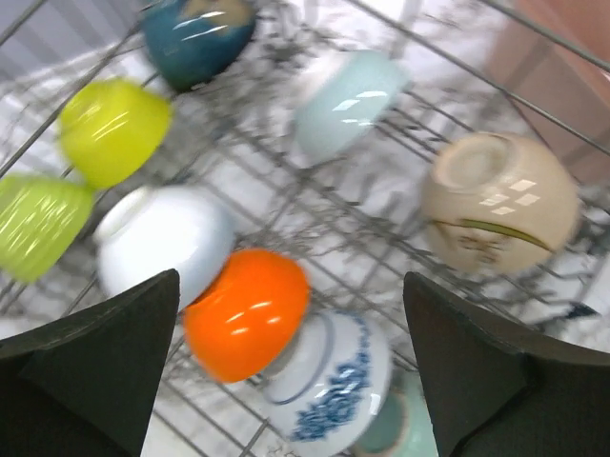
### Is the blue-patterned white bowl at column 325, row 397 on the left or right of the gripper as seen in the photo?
right

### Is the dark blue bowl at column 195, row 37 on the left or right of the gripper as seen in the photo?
left

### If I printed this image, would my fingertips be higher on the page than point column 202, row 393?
yes

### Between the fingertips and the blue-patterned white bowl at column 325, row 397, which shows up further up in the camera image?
the fingertips

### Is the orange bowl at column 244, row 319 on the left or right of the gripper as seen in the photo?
left

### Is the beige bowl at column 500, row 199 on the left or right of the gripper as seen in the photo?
right

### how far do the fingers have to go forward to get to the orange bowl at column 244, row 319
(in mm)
~43 millimeters

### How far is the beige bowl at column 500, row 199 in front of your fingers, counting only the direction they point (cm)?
~9.5 centimeters

